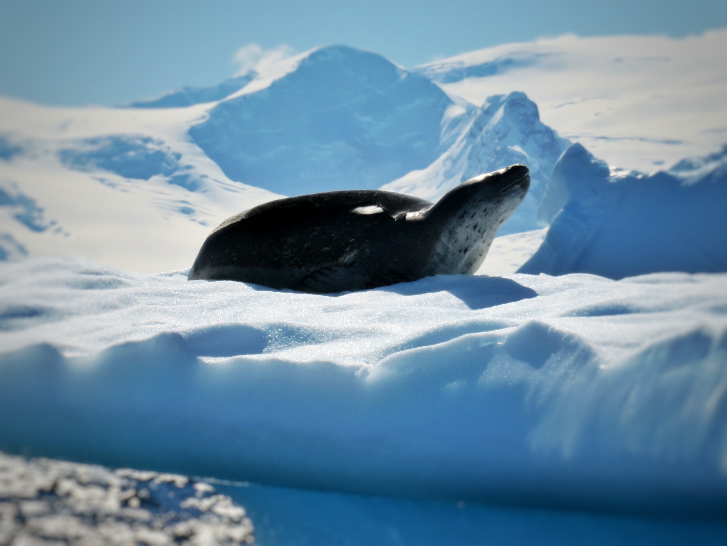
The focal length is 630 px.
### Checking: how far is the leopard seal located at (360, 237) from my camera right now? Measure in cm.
Approximately 424.3cm

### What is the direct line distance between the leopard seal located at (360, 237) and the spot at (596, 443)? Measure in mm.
Approximately 2539mm

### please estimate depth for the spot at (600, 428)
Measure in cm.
Approximately 195.3cm

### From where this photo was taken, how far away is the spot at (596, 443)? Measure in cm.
Approximately 193.9cm

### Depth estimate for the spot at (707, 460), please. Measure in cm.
Approximately 183.6cm

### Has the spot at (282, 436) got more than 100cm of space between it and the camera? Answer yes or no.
Yes

